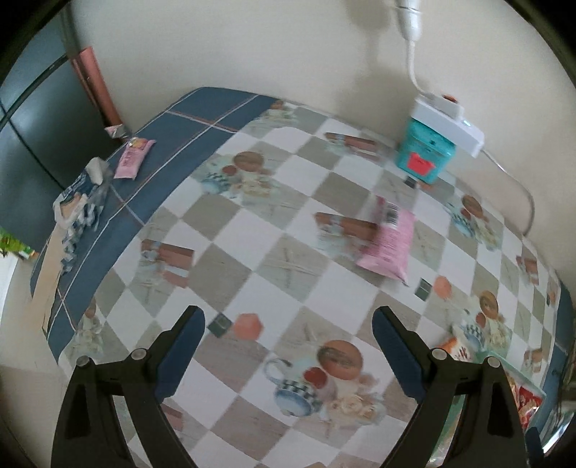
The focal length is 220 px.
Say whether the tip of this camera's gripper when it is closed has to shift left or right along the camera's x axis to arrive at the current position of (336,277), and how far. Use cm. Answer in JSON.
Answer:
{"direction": "right", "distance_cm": 5.5}

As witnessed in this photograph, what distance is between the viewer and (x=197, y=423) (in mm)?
170

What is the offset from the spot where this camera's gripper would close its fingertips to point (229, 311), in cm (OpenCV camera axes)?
(-6.2, 3.4, 9.6)

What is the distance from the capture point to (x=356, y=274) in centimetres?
24.1

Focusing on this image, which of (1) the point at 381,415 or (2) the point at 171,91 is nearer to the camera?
(1) the point at 381,415

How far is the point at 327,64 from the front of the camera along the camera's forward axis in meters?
0.283

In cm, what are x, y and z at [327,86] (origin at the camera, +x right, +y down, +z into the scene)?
(7.4, -29.5, 32.3)

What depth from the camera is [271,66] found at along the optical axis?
33.5cm

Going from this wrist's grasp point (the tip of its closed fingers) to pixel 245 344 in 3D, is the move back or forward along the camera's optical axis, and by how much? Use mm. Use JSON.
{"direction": "forward", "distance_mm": 81}

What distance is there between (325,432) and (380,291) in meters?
0.169

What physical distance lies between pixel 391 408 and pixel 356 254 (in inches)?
7.38

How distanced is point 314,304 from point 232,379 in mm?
120

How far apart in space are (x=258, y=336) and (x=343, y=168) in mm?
255

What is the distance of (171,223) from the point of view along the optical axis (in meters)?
0.274

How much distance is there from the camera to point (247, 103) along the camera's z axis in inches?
15.53

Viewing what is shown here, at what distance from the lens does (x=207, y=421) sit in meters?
0.173

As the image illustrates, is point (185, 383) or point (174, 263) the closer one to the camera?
point (185, 383)

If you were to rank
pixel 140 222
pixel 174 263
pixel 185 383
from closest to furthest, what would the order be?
pixel 185 383, pixel 174 263, pixel 140 222

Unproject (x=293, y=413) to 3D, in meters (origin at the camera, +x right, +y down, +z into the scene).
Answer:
(0.006, 0.170, 0.180)

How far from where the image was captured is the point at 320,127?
1.142ft

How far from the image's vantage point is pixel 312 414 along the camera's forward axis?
17.8cm

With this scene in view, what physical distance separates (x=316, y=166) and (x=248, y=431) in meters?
0.352

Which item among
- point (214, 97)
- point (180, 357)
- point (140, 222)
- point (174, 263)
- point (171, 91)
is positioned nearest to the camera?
point (180, 357)

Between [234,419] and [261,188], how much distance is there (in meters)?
0.286

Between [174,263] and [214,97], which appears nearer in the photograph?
[174,263]

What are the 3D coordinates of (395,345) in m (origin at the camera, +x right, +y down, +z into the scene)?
(0.047, 0.043, 0.082)

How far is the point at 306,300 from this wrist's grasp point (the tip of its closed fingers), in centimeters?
10.5
